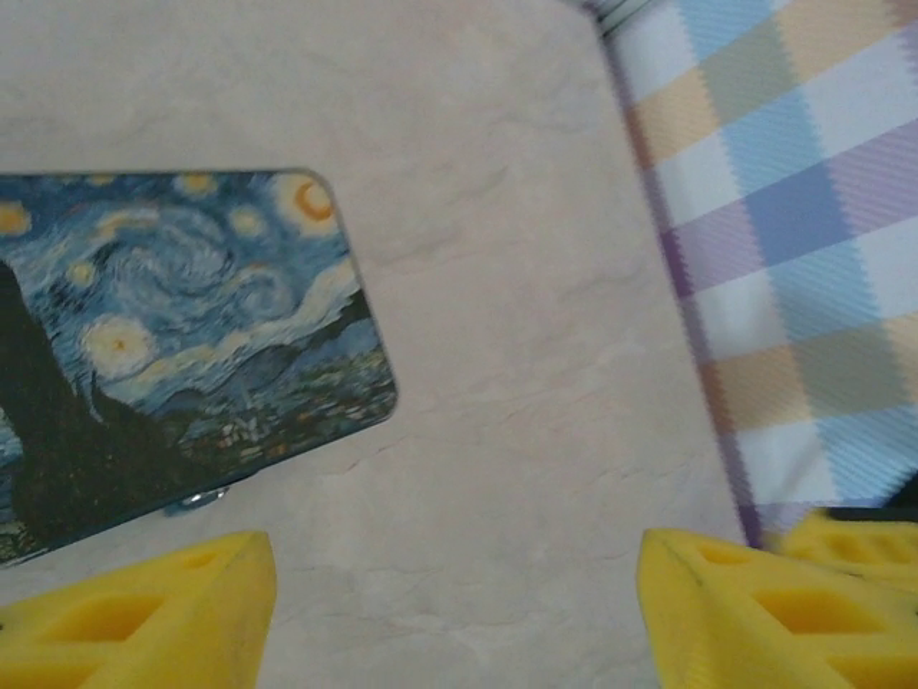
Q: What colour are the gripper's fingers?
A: The gripper's fingers are yellow.
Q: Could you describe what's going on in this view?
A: A flat item with rounded corners, printed with a swirling night-sky painting, lies on a pale, stone-patterned surface. A checked cloth runs along the right side. Parts of the gripper reach in from the bottom corners.
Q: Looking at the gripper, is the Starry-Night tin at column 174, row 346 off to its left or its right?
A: left
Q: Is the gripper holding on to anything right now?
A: No, nothing is between its fingers.
